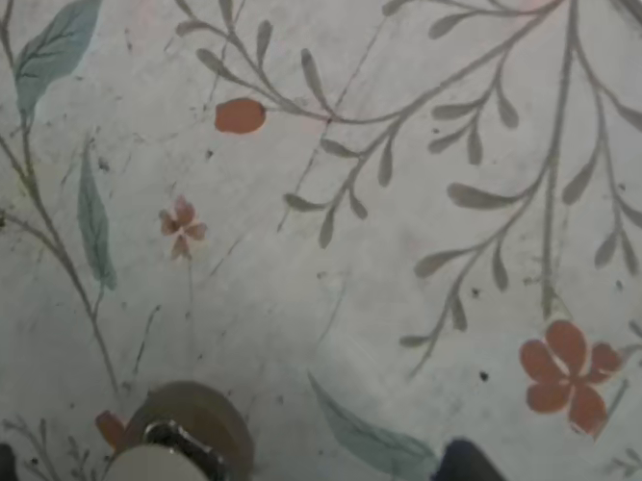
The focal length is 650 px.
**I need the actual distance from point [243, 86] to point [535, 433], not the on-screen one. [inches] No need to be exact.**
3

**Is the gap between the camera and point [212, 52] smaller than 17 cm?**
Yes.

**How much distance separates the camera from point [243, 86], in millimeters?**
136

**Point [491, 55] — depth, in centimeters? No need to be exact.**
13

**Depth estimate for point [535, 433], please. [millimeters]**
144

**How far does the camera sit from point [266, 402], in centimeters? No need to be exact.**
15

